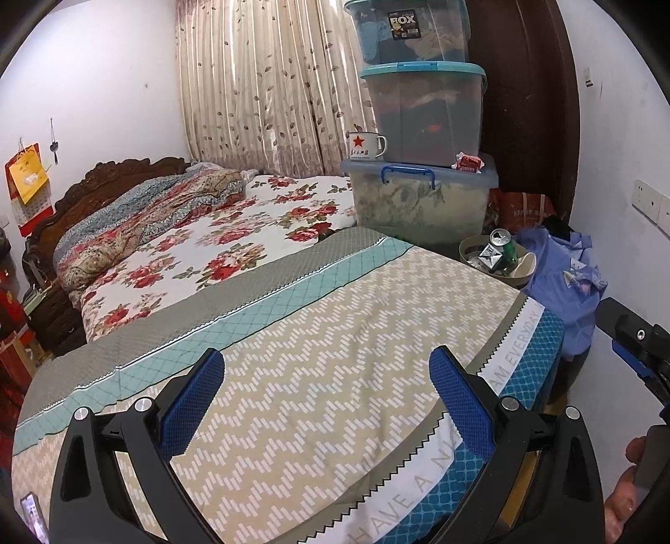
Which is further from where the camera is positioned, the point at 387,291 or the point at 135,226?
the point at 135,226

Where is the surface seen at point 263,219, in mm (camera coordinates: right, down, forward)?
(-297, -281, 1123)

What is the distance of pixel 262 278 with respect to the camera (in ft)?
1.848

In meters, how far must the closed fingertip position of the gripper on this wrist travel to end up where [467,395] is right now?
0.075

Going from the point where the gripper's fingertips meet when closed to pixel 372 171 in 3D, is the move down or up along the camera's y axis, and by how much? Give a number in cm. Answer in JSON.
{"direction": "up", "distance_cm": 34.0}

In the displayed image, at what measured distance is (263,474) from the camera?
0.205m

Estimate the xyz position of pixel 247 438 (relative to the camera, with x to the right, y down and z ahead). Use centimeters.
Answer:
(-9.2, 17.8, 24.2)

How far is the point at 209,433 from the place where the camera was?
9.63 inches

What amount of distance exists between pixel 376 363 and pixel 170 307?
0.462 metres

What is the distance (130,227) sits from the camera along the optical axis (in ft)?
3.923

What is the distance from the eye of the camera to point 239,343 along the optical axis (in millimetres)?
381

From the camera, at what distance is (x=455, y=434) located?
218 millimetres

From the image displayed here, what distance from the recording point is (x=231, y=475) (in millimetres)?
201

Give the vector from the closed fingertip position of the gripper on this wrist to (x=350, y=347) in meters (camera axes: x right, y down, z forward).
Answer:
(0.031, 0.057, 0.220)

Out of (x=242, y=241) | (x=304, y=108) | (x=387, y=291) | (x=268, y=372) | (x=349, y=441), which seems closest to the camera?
(x=349, y=441)

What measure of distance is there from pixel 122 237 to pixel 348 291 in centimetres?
135.8

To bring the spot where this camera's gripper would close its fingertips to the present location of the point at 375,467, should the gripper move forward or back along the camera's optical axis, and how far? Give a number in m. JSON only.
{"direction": "forward", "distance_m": 0.075}

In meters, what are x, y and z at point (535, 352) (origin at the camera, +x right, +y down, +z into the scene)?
(0.309, 0.106, 0.281)

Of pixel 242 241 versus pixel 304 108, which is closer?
pixel 242 241

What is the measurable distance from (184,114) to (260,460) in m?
2.725

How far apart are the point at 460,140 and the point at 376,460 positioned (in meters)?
0.736

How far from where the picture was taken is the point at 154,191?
1582mm

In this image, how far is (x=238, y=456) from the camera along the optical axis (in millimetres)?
222

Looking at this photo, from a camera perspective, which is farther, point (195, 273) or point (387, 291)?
point (195, 273)

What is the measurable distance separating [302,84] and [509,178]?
4.276ft

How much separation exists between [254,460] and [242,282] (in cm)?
40.3

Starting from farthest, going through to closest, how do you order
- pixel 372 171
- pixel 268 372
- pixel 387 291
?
pixel 372 171 > pixel 387 291 > pixel 268 372
